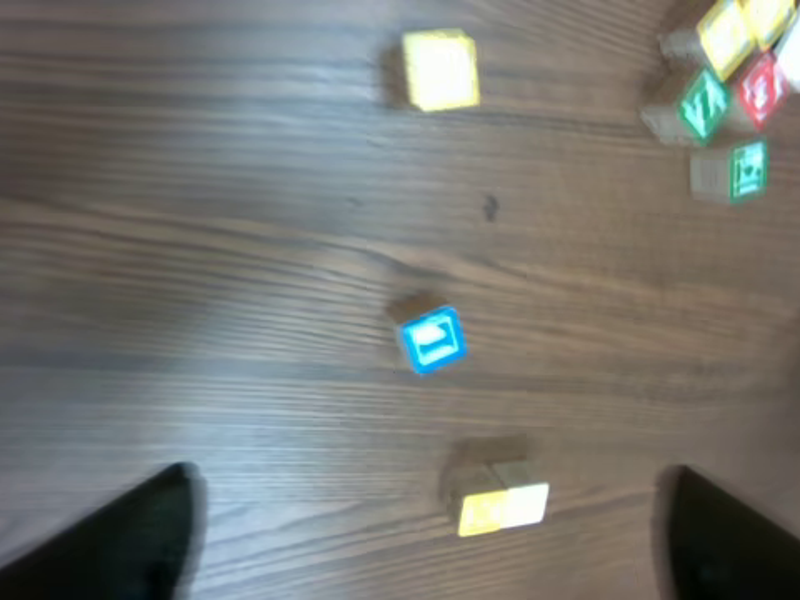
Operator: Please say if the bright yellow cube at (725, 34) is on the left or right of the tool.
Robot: right
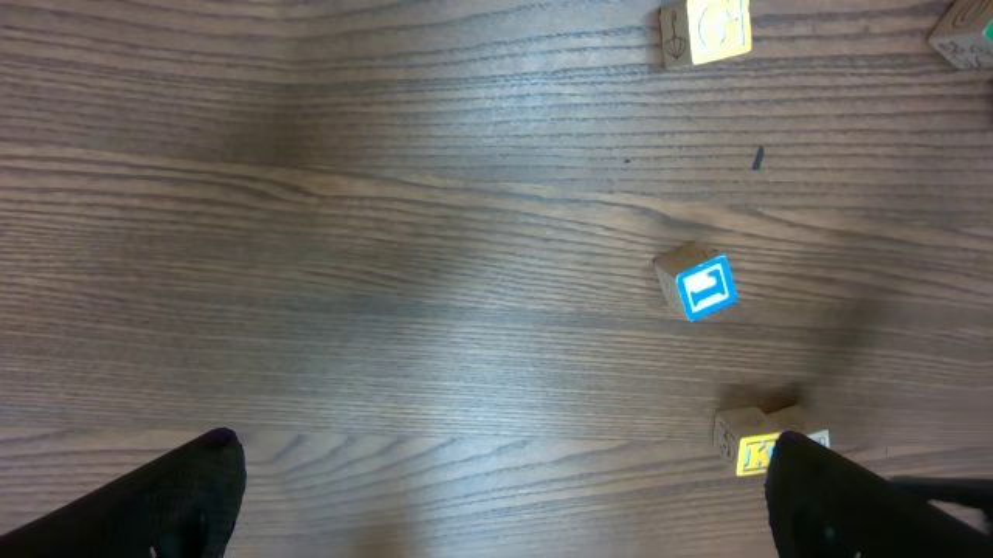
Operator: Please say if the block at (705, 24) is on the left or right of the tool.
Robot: right
